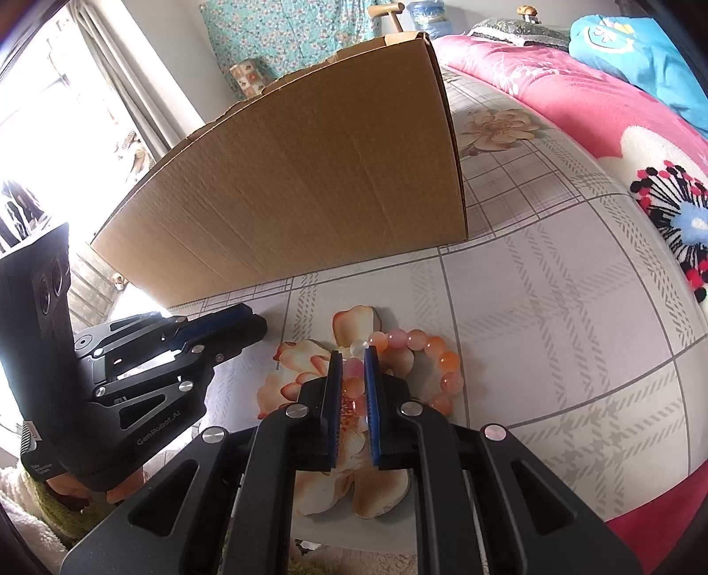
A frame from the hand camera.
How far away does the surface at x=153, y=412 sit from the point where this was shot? 7.9 cm
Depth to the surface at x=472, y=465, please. 6.2 cm
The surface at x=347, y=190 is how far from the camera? 12.3 cm
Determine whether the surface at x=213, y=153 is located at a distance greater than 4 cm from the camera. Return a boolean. True
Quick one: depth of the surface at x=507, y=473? 4.8 cm
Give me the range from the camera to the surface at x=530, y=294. 10.8 cm
